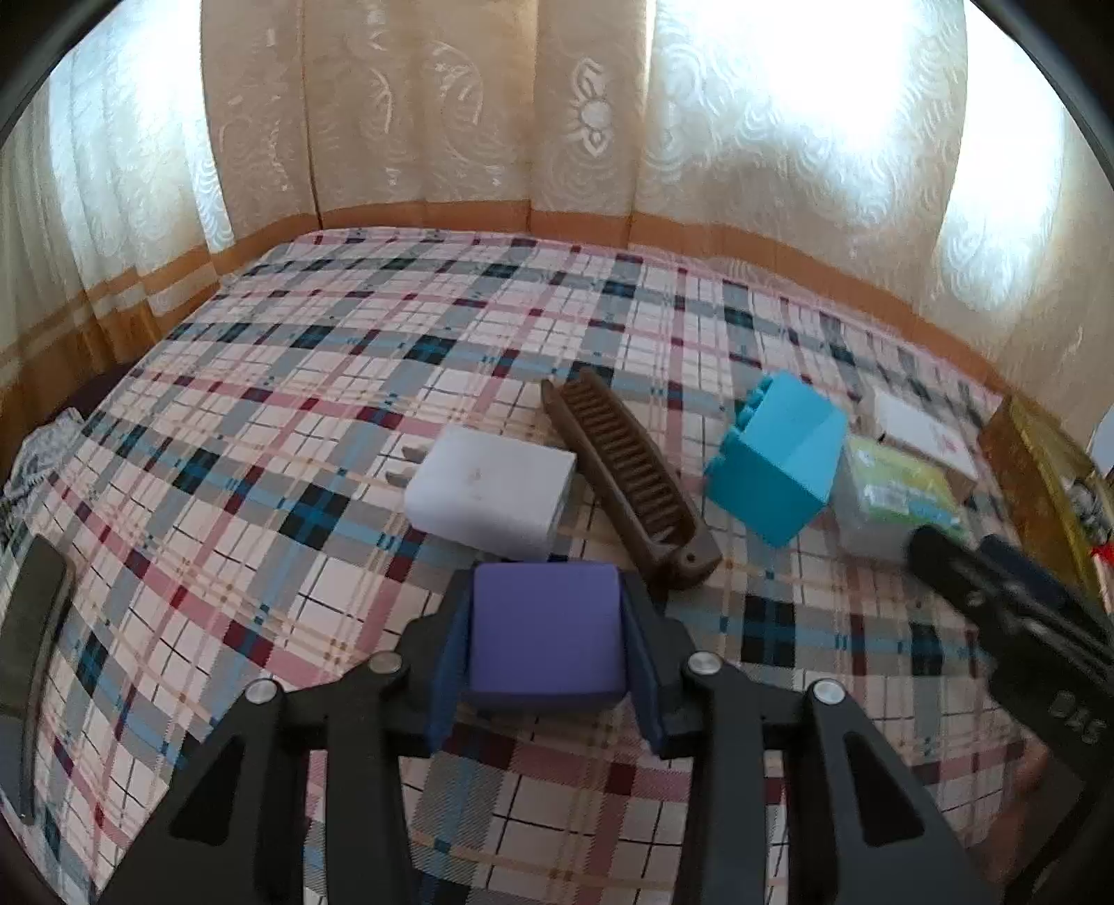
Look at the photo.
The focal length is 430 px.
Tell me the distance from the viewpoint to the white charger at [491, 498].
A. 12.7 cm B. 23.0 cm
A.

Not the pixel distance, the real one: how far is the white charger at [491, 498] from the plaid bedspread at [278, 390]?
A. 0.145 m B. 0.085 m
A.

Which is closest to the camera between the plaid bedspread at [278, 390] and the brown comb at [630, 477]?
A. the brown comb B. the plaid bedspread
A.

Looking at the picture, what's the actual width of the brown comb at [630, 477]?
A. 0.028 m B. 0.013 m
A.

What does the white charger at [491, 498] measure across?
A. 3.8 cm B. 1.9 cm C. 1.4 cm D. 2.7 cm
A.

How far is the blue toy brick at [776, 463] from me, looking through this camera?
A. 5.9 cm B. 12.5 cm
B.

